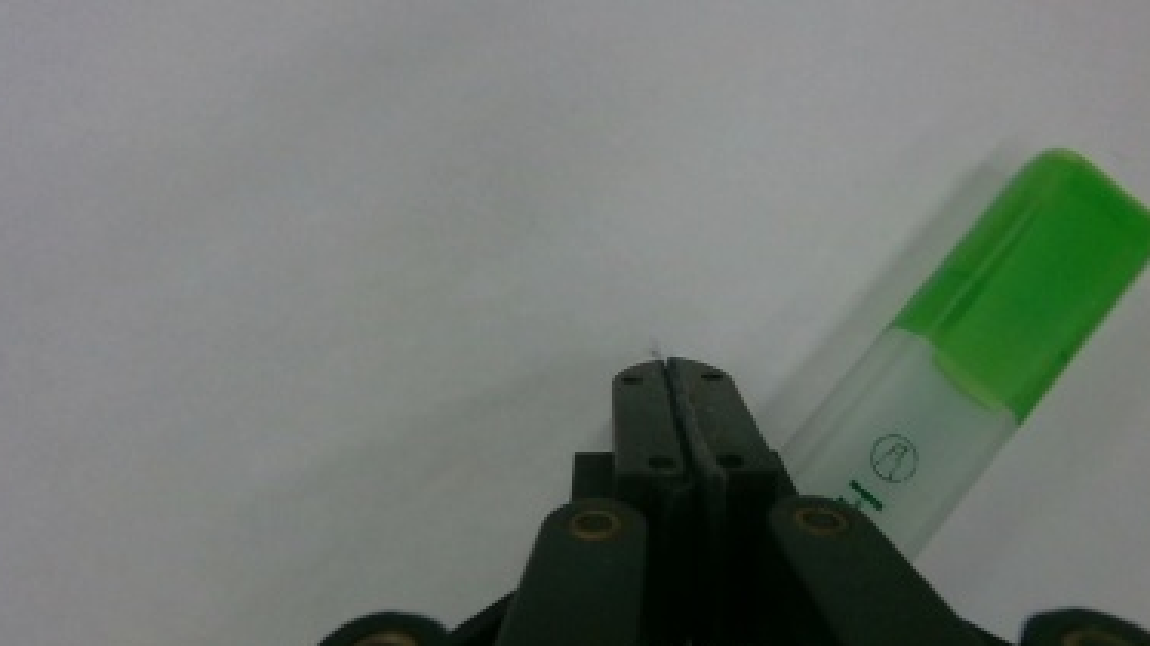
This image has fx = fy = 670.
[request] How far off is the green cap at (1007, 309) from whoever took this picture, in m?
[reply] 0.103 meters
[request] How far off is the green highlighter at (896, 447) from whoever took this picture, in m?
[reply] 0.111 meters
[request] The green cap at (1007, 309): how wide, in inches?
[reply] 0.9 inches
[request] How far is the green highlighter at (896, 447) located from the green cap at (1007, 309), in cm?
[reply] 2.8 centimeters
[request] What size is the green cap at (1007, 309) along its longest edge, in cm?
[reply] 4.1 centimeters
